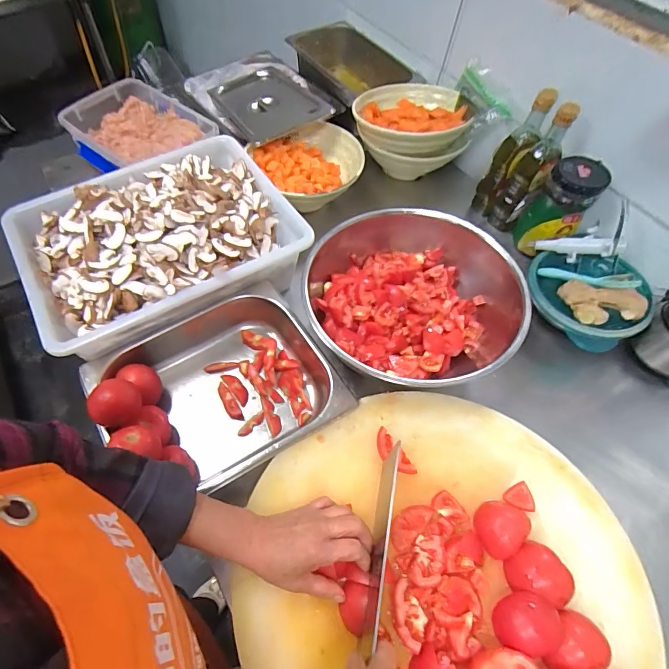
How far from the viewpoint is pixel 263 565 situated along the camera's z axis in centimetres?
38.7

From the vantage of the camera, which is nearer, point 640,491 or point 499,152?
point 640,491

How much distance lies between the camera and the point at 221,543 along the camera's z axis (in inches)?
15.08

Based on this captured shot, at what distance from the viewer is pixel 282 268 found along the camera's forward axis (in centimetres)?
68.9

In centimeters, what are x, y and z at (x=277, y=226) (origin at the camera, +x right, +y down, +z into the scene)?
(-10.4, -18.2, 70.8)

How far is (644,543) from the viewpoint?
1.817ft

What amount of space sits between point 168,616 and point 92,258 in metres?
0.521

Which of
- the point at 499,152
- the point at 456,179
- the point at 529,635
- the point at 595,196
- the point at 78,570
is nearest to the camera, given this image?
the point at 78,570

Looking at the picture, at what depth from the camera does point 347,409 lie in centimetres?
55.4

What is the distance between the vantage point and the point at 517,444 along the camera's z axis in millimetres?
543

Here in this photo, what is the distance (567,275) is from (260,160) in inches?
23.02

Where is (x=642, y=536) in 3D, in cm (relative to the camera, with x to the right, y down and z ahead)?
(39.1, 26.5, 55.8)

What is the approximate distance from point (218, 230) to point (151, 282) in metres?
0.135

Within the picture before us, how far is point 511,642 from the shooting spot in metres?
0.400

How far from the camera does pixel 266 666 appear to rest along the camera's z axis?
0.379 m

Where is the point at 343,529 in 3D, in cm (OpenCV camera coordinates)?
(0.7, 20.6, 41.4)

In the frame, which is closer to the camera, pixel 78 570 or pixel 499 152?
pixel 78 570

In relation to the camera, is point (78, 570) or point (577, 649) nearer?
point (78, 570)

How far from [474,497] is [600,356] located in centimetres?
40.0

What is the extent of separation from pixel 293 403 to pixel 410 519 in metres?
0.230

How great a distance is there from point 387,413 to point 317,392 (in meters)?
0.122

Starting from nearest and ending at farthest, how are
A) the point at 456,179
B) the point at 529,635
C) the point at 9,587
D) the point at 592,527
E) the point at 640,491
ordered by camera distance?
the point at 9,587 < the point at 529,635 < the point at 592,527 < the point at 640,491 < the point at 456,179

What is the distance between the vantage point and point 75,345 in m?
0.516
